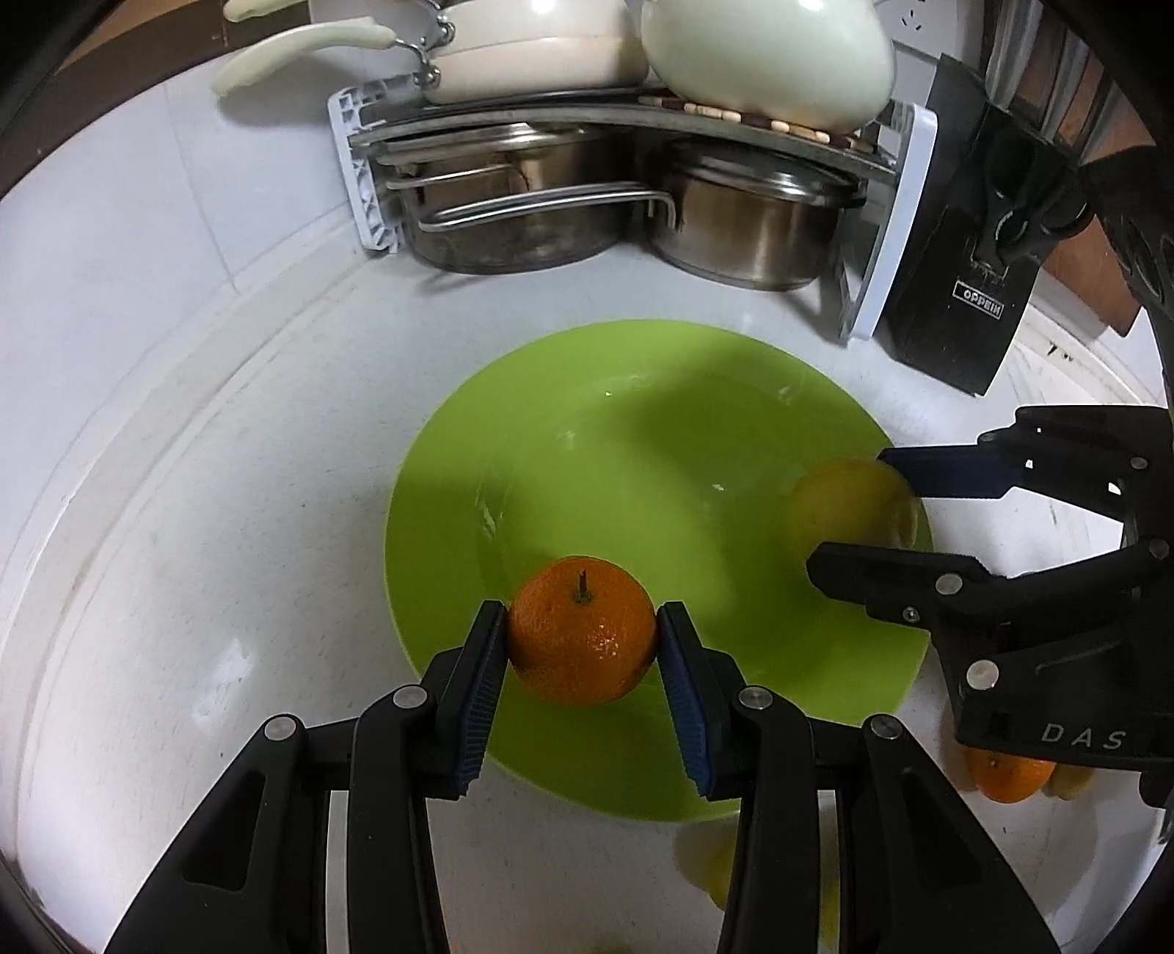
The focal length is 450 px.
1. If the robot picked up the rack seen at (624, 115) and carried it over to the blurred fruit seen at (852, 507), would it move up or down in the image?
down
2. Moving the orange mandarin toward the blurred fruit seen at (852, 507): is that a move to the left or to the right in this view?
right
3. To get to the green plate seen at (639, 441), what vertical direction in the photo does the orange mandarin need to move in?
up
4. Which side of the image would the green plate seen at (639, 441) move toward on its way to the blurred fruit seen at (852, 507), the left or the right?
right
5. Seen from the camera, does the rack seen at (624, 115) have to move closer or farther to get over to the orange mandarin?
closer
